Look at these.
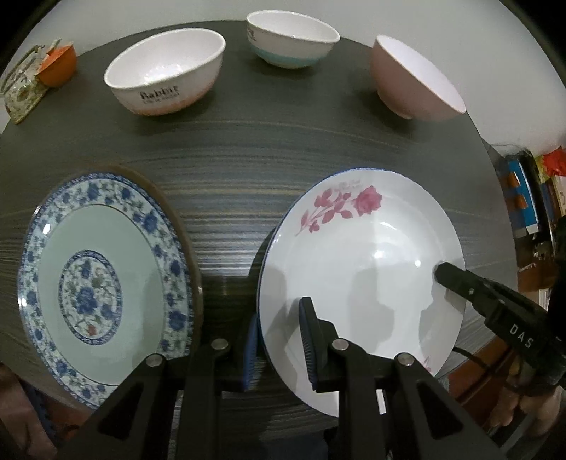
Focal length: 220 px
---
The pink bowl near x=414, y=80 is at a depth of 12.2 cm.
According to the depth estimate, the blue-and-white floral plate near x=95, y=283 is 11.0 cm from the camera.
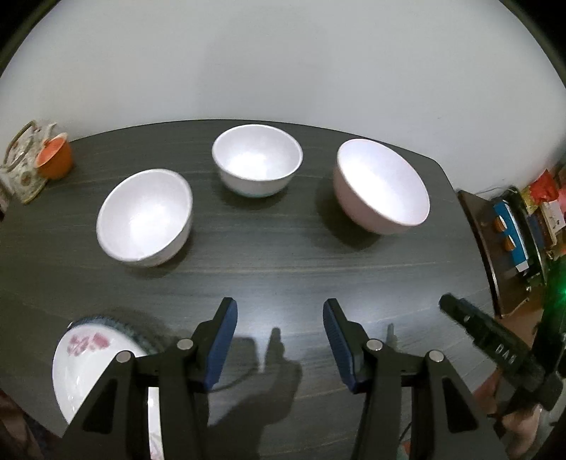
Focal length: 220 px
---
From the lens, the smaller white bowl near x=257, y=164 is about 28.2 cm away.
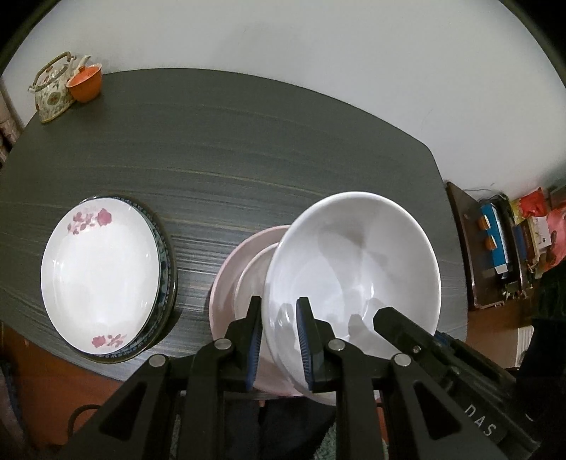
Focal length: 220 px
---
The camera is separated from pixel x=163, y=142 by 24.5 cm.
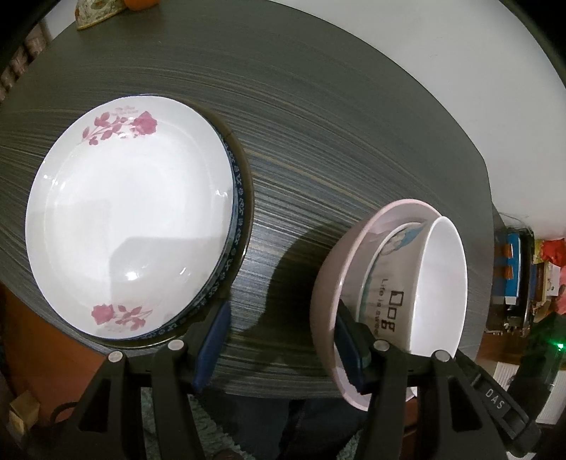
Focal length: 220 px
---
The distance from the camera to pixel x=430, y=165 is 26.2 cm.
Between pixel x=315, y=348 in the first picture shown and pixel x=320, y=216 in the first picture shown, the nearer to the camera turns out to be pixel x=315, y=348 in the first picture shown.
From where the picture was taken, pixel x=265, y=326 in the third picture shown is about 10.7 cm away.
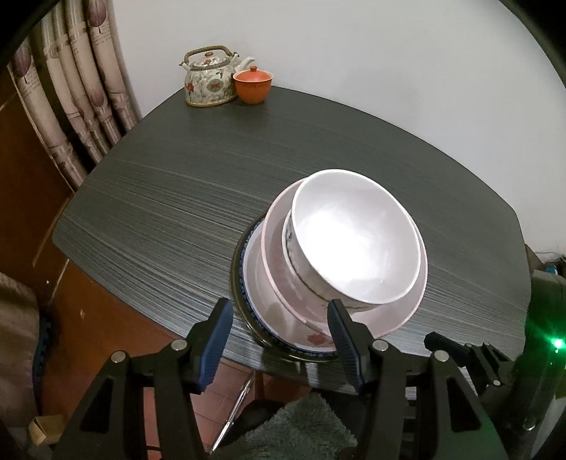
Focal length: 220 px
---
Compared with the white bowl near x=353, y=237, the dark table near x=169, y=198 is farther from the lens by 10.9 cm.
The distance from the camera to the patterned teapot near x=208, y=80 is 34.4 cm.
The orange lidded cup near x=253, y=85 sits 35.2 cm from the camera.
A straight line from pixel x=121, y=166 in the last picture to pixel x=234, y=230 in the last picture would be 26.8 cm long.
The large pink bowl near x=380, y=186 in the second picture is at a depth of 28.6 cm.
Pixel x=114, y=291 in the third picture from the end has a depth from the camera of 18.0 cm.
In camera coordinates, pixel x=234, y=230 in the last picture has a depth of 27.1 cm.
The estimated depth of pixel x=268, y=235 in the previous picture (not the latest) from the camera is 17.0 cm.
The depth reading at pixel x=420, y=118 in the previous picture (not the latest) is 27.3 cm.
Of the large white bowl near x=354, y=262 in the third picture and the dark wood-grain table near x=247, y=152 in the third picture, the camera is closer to the large white bowl.
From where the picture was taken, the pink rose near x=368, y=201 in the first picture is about 14.2 cm away.
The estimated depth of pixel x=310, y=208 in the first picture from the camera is 12.5 cm.
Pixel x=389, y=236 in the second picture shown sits 28.9 cm from the camera.
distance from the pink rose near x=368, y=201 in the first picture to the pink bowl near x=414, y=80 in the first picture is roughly 12.6 cm
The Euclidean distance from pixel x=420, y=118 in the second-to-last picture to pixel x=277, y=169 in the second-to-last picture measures 30.3 cm.
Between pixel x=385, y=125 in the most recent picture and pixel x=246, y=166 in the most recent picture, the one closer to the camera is pixel x=246, y=166 in the most recent picture.
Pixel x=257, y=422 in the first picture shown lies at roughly 11.7 cm from the camera.
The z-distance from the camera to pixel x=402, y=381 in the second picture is 6.2 cm.
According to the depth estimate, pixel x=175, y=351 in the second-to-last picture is 7.0 cm from the camera.
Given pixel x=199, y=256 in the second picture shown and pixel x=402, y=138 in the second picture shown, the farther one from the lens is pixel x=402, y=138 in the second picture shown.
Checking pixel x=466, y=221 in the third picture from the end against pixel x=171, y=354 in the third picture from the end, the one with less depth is pixel x=171, y=354 in the third picture from the end.
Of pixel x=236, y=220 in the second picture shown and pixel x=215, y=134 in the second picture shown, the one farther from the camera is pixel x=215, y=134 in the second picture shown.
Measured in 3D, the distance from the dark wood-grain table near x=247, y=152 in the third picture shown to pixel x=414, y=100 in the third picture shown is 43.7 cm.
